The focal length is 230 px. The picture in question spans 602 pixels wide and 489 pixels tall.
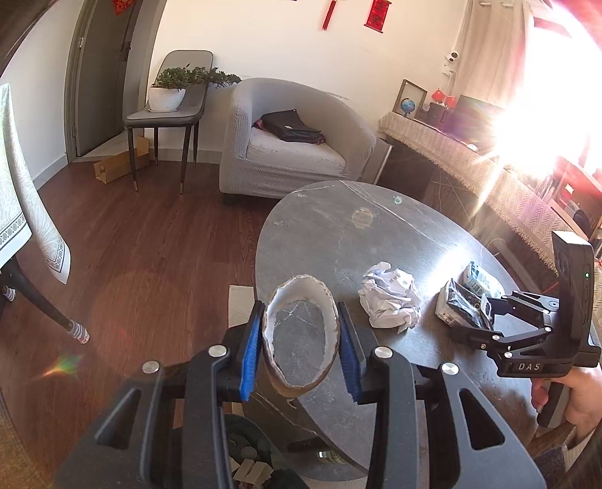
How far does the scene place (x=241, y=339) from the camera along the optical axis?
8.9cm

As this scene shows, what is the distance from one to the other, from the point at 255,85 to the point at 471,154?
1163 millimetres

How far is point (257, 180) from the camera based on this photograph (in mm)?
1015

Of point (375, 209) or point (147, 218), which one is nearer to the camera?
point (375, 209)

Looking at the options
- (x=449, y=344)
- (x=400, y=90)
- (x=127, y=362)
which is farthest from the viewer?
(x=400, y=90)

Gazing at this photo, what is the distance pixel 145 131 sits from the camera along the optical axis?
1.222m

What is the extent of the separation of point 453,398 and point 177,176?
1560mm

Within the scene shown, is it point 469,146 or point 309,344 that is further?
point 469,146

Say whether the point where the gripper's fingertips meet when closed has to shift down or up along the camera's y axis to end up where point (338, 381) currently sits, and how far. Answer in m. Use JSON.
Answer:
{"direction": "down", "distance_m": 0.048}

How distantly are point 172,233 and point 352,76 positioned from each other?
4.841 ft

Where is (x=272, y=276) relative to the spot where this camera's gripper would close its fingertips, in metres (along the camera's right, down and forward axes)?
(-0.020, -0.013, 0.051)

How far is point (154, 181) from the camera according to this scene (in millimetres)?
1175

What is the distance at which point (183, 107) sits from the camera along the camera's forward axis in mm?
1032

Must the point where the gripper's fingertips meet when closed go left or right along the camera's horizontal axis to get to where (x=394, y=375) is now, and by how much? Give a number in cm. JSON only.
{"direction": "right", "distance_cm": 3.2}

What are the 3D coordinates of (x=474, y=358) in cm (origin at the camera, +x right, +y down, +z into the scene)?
(17.2, 10.7, 15.8)

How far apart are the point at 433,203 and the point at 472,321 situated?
1714 mm

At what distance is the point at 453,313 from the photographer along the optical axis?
6.84 inches

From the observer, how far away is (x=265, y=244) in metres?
0.207

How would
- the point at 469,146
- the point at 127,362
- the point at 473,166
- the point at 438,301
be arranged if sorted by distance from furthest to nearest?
the point at 469,146
the point at 473,166
the point at 127,362
the point at 438,301

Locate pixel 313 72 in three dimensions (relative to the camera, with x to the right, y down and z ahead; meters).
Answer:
(0.099, -1.155, 1.188)

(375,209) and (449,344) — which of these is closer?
(449,344)

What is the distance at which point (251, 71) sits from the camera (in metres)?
1.120

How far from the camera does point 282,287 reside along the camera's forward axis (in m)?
0.119

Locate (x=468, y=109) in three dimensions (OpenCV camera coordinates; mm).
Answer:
(1237, -1023, 1108)

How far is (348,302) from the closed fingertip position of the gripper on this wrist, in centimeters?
6.4

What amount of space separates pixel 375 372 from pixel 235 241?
0.950 m

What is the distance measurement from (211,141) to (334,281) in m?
1.555
